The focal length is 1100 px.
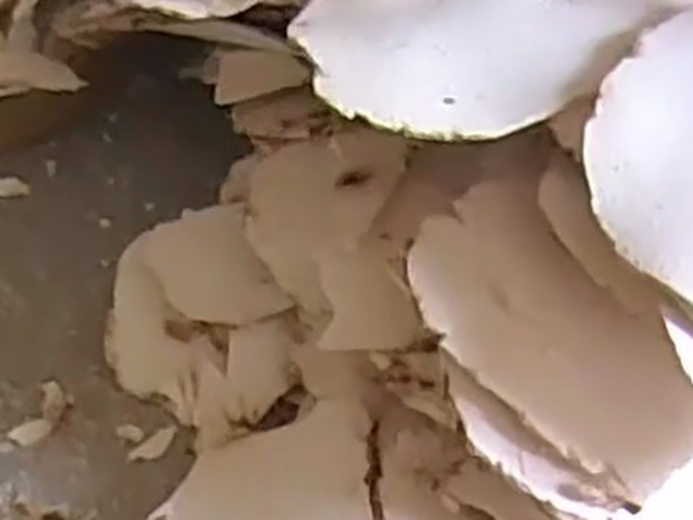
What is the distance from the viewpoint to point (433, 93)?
1.401 ft

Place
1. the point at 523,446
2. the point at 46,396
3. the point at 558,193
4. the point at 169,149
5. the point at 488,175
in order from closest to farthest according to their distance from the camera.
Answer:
1. the point at 523,446
2. the point at 558,193
3. the point at 488,175
4. the point at 46,396
5. the point at 169,149

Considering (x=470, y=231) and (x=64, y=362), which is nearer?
(x=470, y=231)

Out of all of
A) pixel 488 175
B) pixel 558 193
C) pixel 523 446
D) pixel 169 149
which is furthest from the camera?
pixel 169 149

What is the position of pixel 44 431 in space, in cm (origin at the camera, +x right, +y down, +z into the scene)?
(-13.9, 7.9, 50.9)

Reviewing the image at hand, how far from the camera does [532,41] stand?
1.487 ft

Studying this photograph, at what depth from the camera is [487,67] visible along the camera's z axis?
17.31 inches

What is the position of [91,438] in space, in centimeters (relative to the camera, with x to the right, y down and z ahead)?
(-11.7, 8.2, 50.6)

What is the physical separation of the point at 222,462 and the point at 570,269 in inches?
6.87

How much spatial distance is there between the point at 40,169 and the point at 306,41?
251 mm

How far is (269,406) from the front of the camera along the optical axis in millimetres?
504

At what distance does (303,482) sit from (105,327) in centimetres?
14.3

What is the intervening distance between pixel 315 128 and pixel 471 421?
21.0 centimetres

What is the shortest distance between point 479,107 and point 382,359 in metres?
0.111

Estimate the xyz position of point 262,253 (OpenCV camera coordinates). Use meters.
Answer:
(-0.039, -0.003, 0.511)

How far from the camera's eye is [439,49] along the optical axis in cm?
45.1

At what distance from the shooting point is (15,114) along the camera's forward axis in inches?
25.30

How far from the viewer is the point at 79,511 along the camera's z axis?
0.479 m

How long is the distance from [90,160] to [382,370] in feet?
0.879

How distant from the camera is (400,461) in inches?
18.03

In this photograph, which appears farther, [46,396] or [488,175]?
[46,396]

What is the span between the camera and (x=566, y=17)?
0.466 metres

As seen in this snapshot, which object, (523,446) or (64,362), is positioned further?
(64,362)
